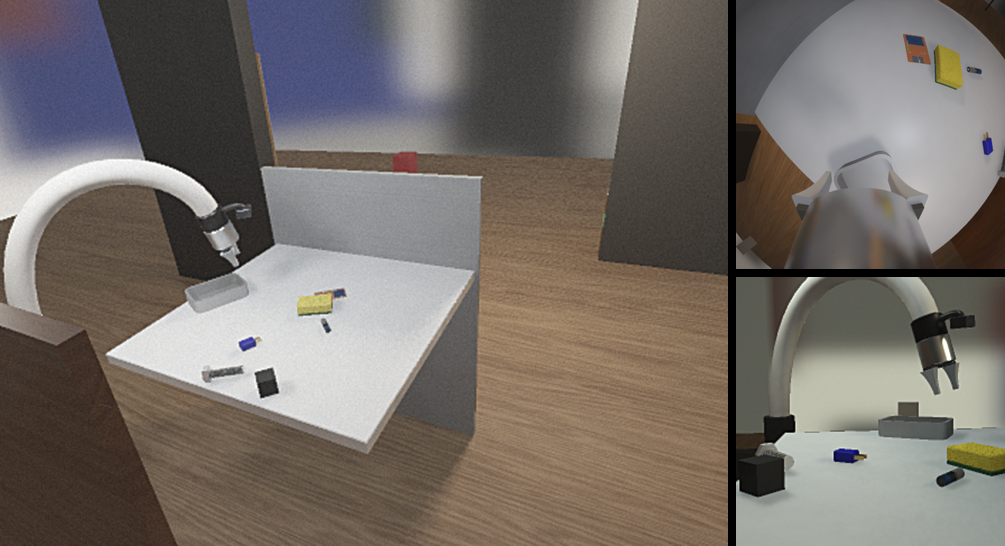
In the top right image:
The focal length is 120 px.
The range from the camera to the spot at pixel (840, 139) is 22.8 centimeters.
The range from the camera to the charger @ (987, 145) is 19.9 centimeters.
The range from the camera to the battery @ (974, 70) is 20.1 centimeters.
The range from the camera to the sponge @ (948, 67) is 19.1 centimeters.
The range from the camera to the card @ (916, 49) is 21.9 centimeters.
